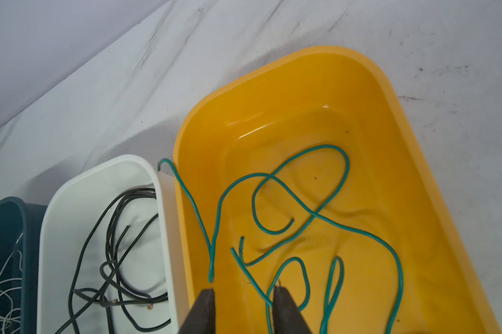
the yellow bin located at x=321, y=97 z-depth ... 20.2 centimetres
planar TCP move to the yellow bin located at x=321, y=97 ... right 7.3 centimetres and up 4.9 centimetres
